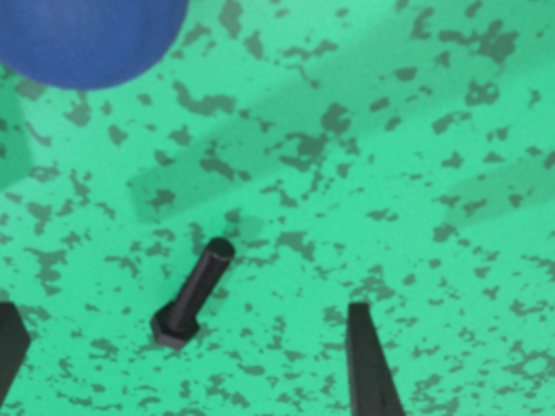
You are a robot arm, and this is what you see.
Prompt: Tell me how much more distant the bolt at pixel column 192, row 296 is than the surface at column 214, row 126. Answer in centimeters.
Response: Close to 2.2 centimetres.

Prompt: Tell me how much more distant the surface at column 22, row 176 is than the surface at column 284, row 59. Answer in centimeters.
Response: Close to 2.3 centimetres.

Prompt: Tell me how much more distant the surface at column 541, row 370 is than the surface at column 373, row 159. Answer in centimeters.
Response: Close to 4.7 centimetres.

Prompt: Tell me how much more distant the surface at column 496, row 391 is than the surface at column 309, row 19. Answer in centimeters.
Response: Close to 7.6 centimetres.

